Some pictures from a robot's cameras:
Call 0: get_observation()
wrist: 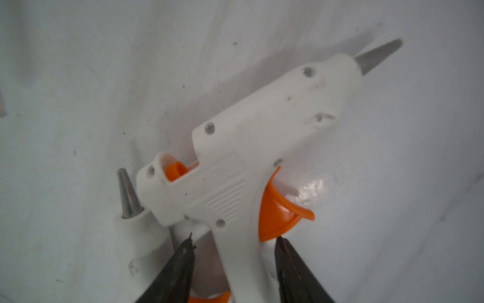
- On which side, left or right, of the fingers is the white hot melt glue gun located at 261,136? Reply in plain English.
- The white hot melt glue gun located at 261,136? right.
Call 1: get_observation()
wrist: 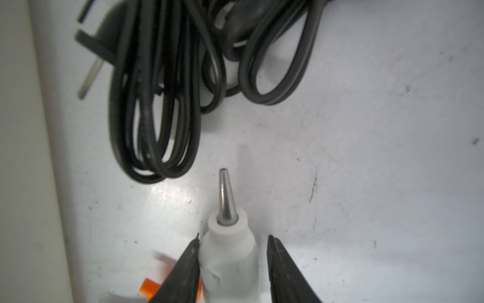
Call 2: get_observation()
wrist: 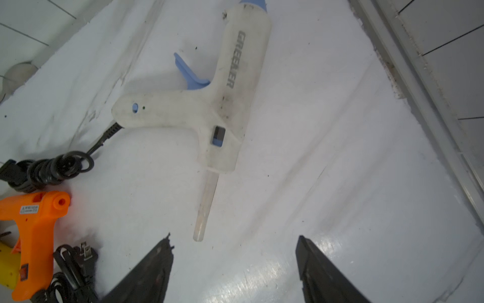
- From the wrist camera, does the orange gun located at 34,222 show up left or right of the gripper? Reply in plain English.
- Left, as far as I can tell.
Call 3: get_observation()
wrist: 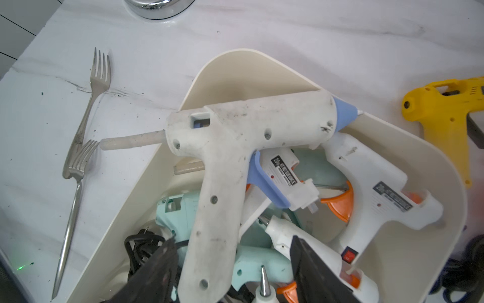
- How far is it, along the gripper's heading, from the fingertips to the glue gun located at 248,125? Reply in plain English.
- Approx. 52 millimeters.
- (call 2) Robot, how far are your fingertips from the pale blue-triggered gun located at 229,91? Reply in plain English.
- The pale blue-triggered gun located at 229,91 is 112 millimeters away.
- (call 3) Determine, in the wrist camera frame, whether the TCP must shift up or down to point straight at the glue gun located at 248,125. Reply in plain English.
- I'd say up.
